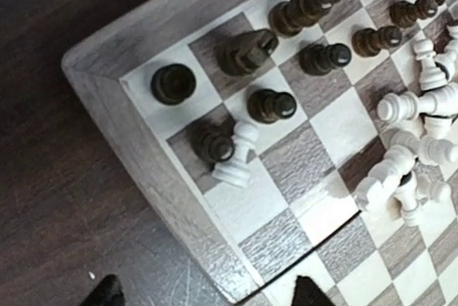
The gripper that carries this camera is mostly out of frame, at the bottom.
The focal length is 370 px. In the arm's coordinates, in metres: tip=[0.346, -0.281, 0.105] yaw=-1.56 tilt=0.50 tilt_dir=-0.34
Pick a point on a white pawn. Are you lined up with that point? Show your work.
White pawn: pixel (235, 173)
Going straight down, the gripper lands at: (180, 227)
Gap right in the picture ≈ 0.024 m
Gap up in the picture ≈ 0.024 m
Picture right, in the arm's axes = (cos(yaw), sin(yaw)) = (cos(-1.56), sin(-1.56)) = (0.011, -1.000)
Picture up, in the arm's axes = (-sin(yaw), cos(yaw)) = (1.000, 0.011)
Move = gap right × picture right + gap up × picture up = 0.024 × (0.011, -1.000) + 0.024 × (1.000, 0.011) = (0.024, -0.024) m
Target = tip + move = (0.346, -0.281) + (0.024, -0.024) = (0.370, -0.305) m
Length of the move = √(0.024² + (-0.024)²) = 0.034 m
Lined up (within 0.02 m)? 0.034 ≥ 0.02, so no
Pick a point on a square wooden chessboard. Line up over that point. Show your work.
Square wooden chessboard: pixel (399, 279)
Going straight down, the gripper lands at: (180, 227)
Gap right in the picture ≈ 0.131 m
Gap up in the picture ≈ -0.049 m
Picture right, in the arm's axes = (cos(yaw), sin(yaw)) = (cos(-1.56), sin(-1.56)) = (0.011, -1.000)
Picture up, in the arm's axes = (-sin(yaw), cos(yaw)) = (1.000, 0.011)
Move = gap right × picture right + gap up × picture up = 0.131 × (0.011, -1.000) + (-0.049) × (1.000, 0.011) = (-0.048, -0.132) m
Target = tip + move = (0.346, -0.281) + (-0.048, -0.132) = (0.298, -0.413) m
Length of the move = √((-0.048)² + (-0.132)²) = 0.140 m
Lined up before the move (within 0.02 m)? 0.140 ≥ 0.02, so no
